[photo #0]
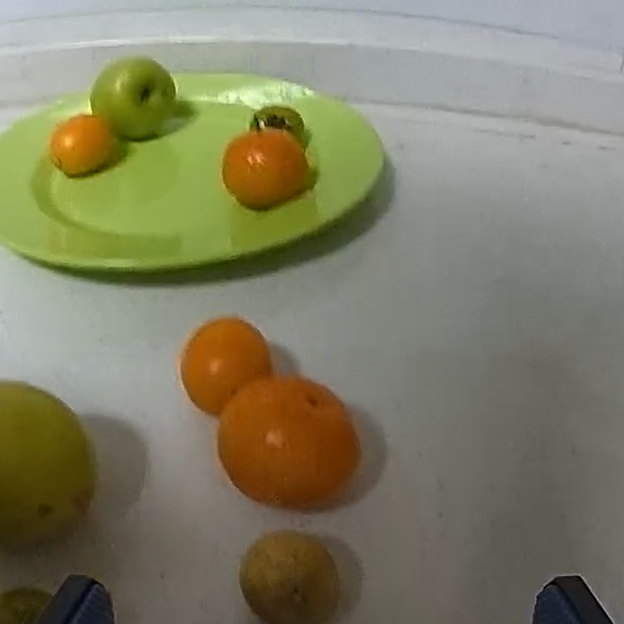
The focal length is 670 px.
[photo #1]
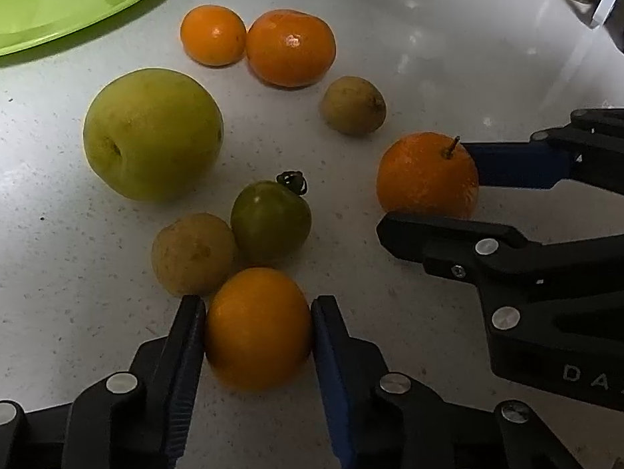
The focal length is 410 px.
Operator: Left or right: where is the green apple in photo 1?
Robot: left
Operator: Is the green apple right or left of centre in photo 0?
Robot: left
